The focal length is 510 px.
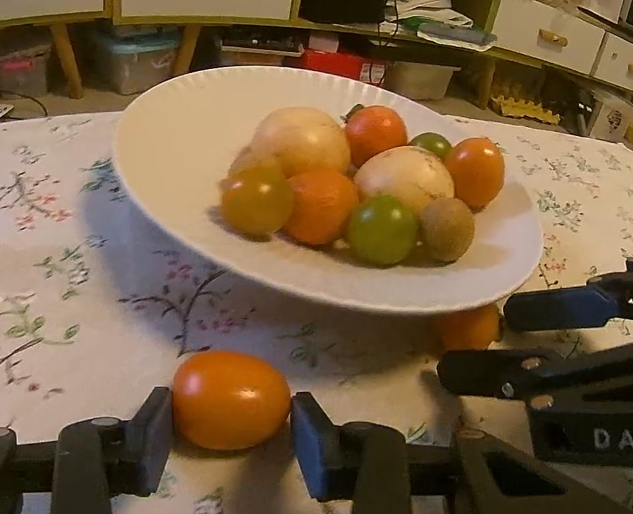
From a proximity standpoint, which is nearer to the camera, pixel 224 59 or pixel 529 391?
pixel 529 391

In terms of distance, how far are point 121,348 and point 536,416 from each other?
0.142m

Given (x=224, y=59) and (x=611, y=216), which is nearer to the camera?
(x=611, y=216)

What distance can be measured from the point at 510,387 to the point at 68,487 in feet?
0.444

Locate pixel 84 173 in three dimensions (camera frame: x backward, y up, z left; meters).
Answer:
(-0.241, 0.045, 0.120)

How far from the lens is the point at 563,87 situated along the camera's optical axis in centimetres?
147.8

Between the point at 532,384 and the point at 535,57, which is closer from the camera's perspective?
the point at 532,384

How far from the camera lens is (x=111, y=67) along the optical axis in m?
0.985

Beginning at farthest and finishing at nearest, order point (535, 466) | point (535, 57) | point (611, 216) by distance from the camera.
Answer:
point (535, 57) → point (611, 216) → point (535, 466)

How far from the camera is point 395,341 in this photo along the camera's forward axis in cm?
20.8

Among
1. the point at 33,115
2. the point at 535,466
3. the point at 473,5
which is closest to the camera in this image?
the point at 535,466

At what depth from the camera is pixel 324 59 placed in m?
1.100

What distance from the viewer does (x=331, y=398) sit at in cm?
18.0

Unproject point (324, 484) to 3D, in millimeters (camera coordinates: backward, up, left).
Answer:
(-97, -47, -3)

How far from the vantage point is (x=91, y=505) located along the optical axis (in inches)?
2.55

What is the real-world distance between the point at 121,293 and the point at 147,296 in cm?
1.1

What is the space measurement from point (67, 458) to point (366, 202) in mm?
161

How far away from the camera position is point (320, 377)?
18.7cm

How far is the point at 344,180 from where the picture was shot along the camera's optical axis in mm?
224

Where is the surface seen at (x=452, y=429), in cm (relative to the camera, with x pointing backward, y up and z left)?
(-18.2, -6.5, -5.4)

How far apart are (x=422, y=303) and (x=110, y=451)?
0.109 metres

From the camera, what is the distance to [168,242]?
0.712 feet

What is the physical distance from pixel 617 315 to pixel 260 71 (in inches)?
9.41
